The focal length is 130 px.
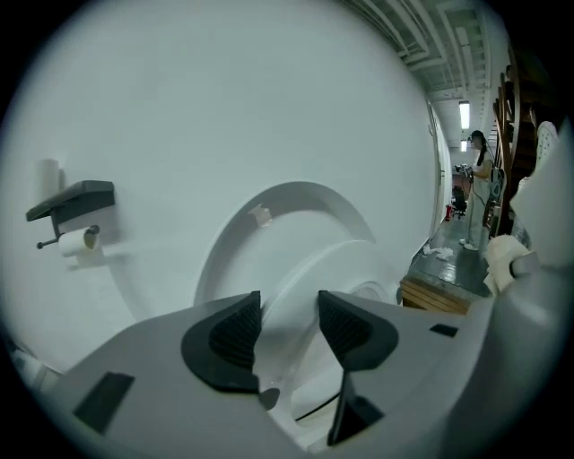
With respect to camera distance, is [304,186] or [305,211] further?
[305,211]

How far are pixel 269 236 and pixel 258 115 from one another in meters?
0.25

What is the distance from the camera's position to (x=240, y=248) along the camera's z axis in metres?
0.17

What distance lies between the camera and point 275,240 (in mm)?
195

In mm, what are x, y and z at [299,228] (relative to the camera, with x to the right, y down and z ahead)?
(18, 0, 214)

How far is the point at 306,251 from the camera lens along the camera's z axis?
219mm

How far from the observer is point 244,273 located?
0.17m

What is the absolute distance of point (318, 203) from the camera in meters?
0.22

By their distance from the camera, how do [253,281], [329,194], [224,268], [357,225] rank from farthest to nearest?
[357,225], [329,194], [253,281], [224,268]

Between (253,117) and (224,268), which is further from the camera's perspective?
(253,117)

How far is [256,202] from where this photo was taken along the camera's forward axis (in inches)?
5.93

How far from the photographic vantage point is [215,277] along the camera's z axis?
14.6cm

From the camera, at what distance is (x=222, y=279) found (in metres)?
0.15

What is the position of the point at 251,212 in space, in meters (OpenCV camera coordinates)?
(-0.042, -0.019, 0.154)

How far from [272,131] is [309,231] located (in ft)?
0.71

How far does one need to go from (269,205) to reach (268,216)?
17 millimetres

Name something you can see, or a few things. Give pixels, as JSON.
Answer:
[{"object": "seat", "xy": [336, 270]}]

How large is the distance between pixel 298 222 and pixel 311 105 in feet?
1.06
